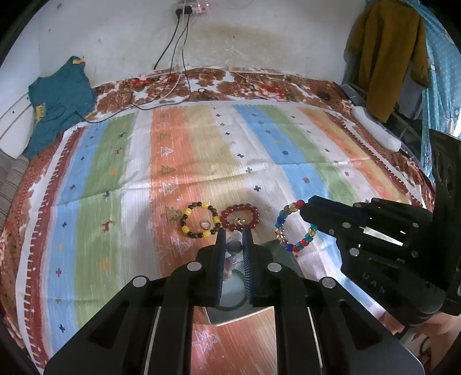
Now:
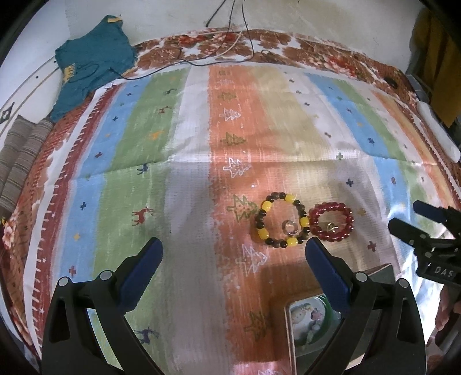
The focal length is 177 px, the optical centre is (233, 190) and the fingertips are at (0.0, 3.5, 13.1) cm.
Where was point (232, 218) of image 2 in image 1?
[164, 221]
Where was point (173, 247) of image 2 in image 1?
[128, 243]
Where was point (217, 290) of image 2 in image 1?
[155, 266]
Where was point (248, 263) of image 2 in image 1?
[176, 249]
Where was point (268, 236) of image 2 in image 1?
[188, 230]
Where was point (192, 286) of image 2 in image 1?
[140, 266]
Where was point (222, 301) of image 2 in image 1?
[159, 273]
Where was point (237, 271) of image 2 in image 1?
[168, 253]
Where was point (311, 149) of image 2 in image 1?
[224, 169]
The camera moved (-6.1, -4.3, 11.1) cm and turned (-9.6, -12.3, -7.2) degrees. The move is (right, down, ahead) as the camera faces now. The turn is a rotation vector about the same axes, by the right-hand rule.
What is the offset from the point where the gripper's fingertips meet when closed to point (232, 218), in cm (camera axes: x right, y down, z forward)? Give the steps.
Same point in image 1: (164, 221)
Lens distortion: too large to triangulate
Depth ~ 22.2 cm
Right of the camera = (x - centre x) * depth / focal length = (232 - 233) * 22.2 / 177 = -0.1 cm
Down from the camera = (y - centre y) * depth / focal length = (218 - 190) * 22.2 / 177 = 3.5 cm
Offset = (right, down, depth) - fingertips = (-0.1, 3.5, 22.2) - (0.0, 3.5, 13.1) = (-0.1, 0.0, 9.1) cm
Would closing now pinch that exact spot? no
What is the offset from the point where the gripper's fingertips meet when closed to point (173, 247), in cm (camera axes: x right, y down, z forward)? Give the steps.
Same point in image 1: (128, 243)
Lens distortion: too large to triangulate
Depth ~ 19.9 cm
Right of the camera ~ -7.3 cm
Down from the camera ~ 6.9 cm
Offset = (right, down, depth) - fingertips = (-7.3, 6.9, 19.9) - (0.0, 3.5, 13.1) = (-7.3, 3.4, 6.8) cm
Would closing now pinch that exact spot? no
